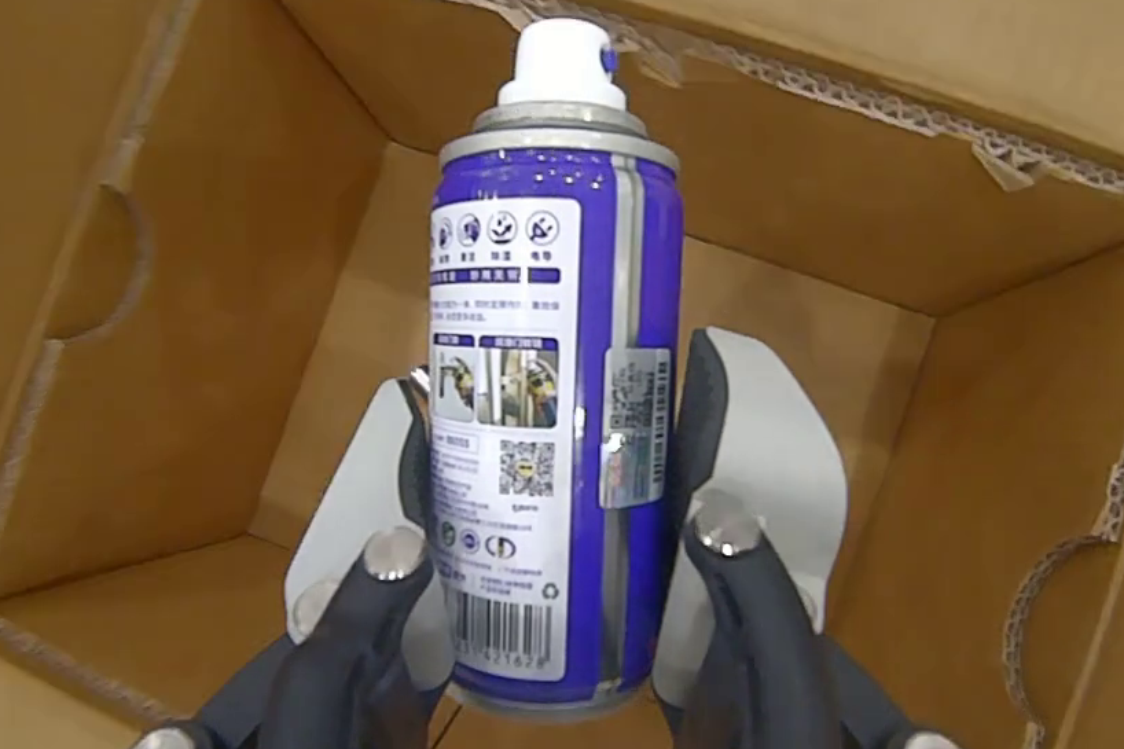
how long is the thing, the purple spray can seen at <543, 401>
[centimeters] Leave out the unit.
11.0
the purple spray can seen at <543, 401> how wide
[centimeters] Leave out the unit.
3.9
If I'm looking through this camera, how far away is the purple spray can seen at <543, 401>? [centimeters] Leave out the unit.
9.7
